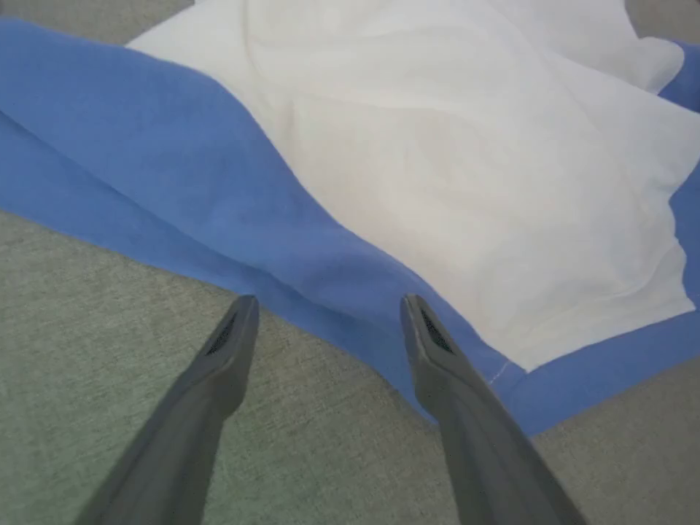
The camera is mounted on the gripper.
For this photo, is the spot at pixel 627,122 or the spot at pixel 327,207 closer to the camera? The spot at pixel 327,207.
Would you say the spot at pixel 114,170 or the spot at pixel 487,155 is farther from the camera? The spot at pixel 487,155.
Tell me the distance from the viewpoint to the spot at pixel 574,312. About 158 mm.
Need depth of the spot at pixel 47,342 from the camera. About 114 mm.
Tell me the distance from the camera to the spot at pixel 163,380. About 118 mm.
